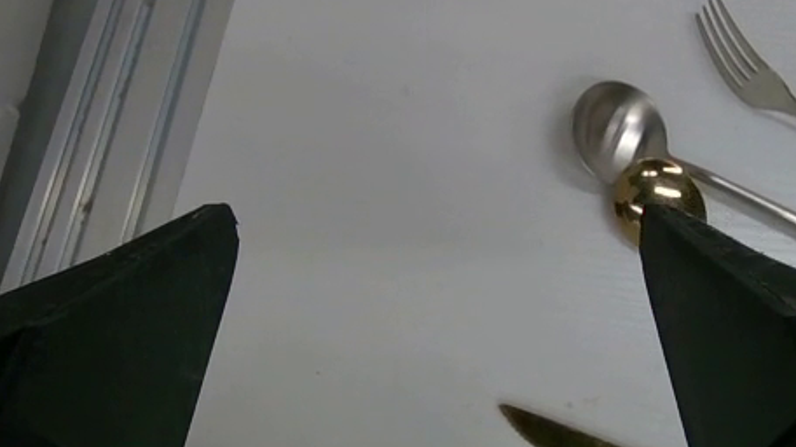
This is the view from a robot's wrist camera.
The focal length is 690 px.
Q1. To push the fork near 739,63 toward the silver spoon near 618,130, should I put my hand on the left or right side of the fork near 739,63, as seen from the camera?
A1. Right.

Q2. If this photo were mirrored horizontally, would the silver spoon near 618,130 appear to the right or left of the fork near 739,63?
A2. Right.

